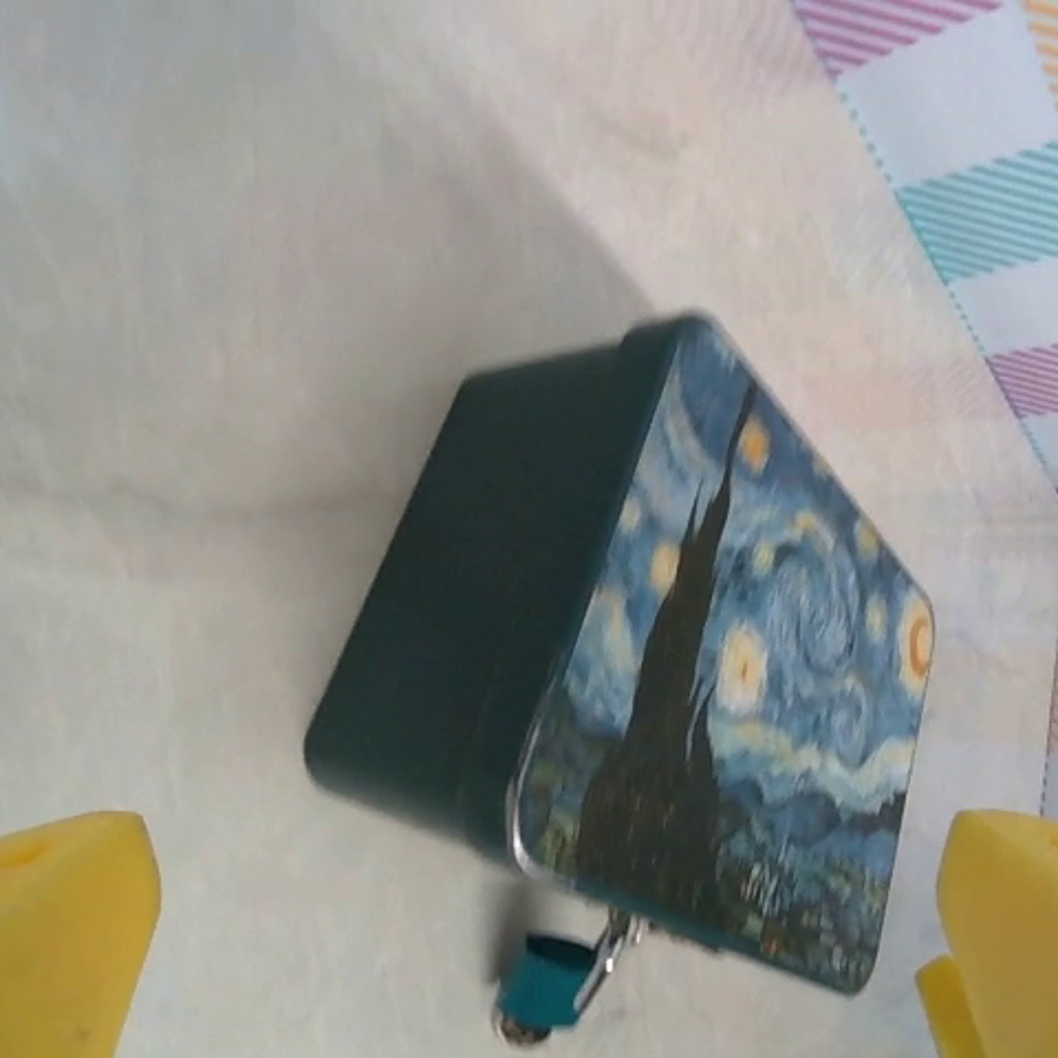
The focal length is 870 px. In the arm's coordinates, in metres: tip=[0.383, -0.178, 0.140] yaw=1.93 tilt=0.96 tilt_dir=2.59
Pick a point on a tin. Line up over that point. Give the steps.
Tin: pixel (708, 664)
Where the gripper would land: (91, 739)
Error right in the picture ≈ 0.102 m
Error up in the picture ≈ 0.012 m
Picture right, in the arm's axes = (cos(yaw), sin(yaw)) = (cos(1.93), sin(1.93)) = (-0.352, 0.936)
Picture up, in the arm's axes = (-sin(yaw), cos(yaw)) = (-0.936, -0.352)
Move = error right · picture right + error up · picture up = 0.102 · (-0.352, 0.936) + 0.012 · (-0.936, -0.352) = (-0.047, 0.091) m
New position = tip + move = (0.383, -0.178) + (-0.047, 0.091) = (0.336, -0.087) m
Length of the move = √((-0.047)² + 0.091²) = 0.102 m
Lined up before moving (within 0.02 m)? 0.102 ≥ 0.02, so no
